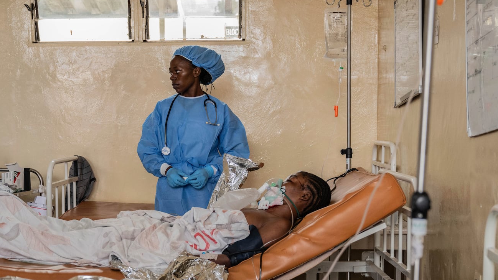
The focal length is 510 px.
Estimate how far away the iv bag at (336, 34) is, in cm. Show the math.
Opposite edges: (335, 9), (335, 58)
Physical size ~ 30.4 cm
Size in pixels = 58 - 9 = 49 px
Distance from the camera = focal length * physical size / size in pixels = 510 * 30.4 / 49 = 316.4 cm
